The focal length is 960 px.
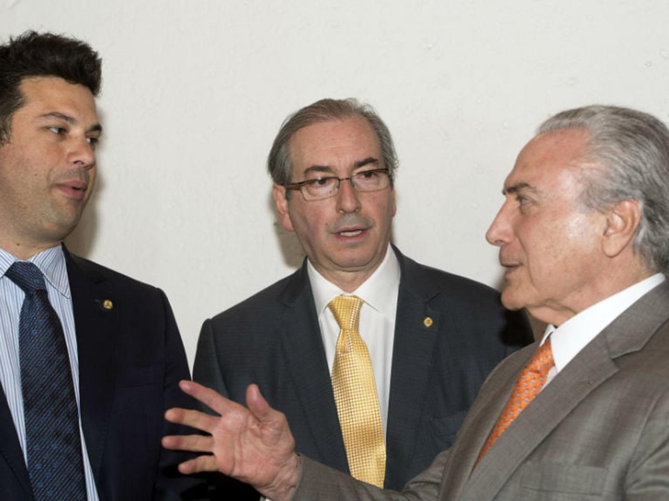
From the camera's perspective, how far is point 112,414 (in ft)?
7.78

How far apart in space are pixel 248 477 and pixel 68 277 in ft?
2.71

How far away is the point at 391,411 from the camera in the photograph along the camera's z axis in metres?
2.40

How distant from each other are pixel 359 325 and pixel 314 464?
55 centimetres

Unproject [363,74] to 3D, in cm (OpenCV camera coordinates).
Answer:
(9, -55, 300)

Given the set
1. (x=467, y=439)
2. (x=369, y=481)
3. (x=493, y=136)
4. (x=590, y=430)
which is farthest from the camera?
(x=493, y=136)

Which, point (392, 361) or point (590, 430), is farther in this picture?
point (392, 361)

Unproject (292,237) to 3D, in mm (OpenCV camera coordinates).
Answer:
(-138, -44, 3145)

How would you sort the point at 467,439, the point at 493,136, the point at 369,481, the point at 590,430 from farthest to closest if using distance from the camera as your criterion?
the point at 493,136 → the point at 369,481 → the point at 467,439 → the point at 590,430

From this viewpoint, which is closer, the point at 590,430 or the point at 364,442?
the point at 590,430

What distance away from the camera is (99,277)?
8.39 ft

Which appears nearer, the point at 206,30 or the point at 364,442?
the point at 364,442

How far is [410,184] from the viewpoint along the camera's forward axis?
2.98 meters

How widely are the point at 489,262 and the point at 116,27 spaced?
1.52 metres

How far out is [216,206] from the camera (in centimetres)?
320

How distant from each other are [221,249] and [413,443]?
1.11m

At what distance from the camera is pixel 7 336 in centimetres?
230

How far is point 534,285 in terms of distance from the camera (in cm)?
195

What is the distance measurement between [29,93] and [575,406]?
1557 mm

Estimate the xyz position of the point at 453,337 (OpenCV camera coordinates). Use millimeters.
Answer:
(315, 229, 2535)

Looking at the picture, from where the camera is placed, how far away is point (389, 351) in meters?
2.54

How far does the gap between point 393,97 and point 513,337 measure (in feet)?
2.84

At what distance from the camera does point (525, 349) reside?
2173mm
